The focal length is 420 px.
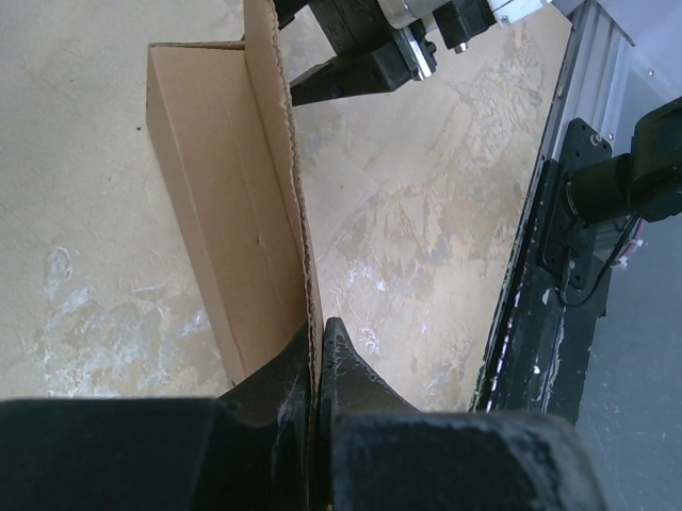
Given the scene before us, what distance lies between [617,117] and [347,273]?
45.0cm

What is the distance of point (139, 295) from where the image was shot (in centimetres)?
26.4

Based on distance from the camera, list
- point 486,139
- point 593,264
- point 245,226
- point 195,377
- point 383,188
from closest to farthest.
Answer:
point 245,226 → point 195,377 → point 383,188 → point 486,139 → point 593,264

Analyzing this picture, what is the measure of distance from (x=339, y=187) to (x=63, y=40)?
21.1 cm

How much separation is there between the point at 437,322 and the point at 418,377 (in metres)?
0.051

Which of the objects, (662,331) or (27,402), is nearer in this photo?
(27,402)

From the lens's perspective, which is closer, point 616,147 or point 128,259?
point 128,259

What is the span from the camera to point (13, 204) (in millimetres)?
241

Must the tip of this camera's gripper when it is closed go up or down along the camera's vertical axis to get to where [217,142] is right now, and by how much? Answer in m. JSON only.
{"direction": "up", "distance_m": 0.077}

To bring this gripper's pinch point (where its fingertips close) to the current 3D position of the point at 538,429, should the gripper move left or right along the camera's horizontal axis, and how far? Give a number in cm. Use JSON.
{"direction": "right", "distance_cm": 2.3}

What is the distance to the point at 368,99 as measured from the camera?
36.8cm

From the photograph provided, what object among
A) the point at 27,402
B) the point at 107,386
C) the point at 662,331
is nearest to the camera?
the point at 27,402

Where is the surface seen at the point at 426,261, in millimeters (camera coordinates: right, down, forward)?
(72, 2, 370)

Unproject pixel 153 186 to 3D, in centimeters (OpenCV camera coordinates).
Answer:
(-12.9, -4.9, 27.7)

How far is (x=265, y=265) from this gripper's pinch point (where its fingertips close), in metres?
0.059

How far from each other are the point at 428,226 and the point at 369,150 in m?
0.086

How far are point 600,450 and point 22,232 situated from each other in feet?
1.737

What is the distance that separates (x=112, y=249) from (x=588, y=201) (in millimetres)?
439

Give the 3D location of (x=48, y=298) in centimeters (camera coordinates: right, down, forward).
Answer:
(-17.6, 2.3, 24.2)

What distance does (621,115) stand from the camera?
53.7 cm

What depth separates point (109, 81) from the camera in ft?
0.904

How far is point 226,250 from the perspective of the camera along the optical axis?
0.190m

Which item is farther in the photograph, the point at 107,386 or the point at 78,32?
the point at 78,32

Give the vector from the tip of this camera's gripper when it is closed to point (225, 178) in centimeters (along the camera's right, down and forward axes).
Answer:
(-4.6, -6.1, 3.8)

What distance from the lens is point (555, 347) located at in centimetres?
41.5

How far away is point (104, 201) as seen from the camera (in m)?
0.263

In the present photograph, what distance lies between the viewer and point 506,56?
1.524ft
